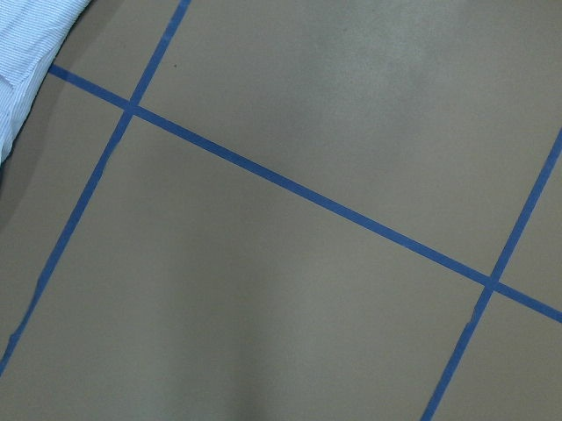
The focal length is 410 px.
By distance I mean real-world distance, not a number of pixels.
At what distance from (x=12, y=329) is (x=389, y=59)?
0.46 metres

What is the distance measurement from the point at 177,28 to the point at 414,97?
247 millimetres

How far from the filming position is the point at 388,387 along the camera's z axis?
0.40m

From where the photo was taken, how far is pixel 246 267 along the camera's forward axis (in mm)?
404

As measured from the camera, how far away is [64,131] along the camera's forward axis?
404 millimetres

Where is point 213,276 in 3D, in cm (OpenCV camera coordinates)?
(-6.8, 6.7, 40.3)

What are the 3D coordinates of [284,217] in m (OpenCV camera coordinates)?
(0.003, 0.009, 0.405)

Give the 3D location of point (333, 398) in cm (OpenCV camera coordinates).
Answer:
(5.1, 18.8, 40.3)

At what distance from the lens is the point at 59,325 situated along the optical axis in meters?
0.40

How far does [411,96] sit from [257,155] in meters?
0.17

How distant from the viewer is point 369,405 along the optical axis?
40.3cm

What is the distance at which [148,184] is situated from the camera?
0.40 metres

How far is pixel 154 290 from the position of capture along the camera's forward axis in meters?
0.40

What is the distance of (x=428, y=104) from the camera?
1.337ft

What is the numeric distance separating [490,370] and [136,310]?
0.36 m

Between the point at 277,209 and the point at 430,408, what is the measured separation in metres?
0.25

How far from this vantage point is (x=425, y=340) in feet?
1.33

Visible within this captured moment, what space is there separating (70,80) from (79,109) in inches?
1.20
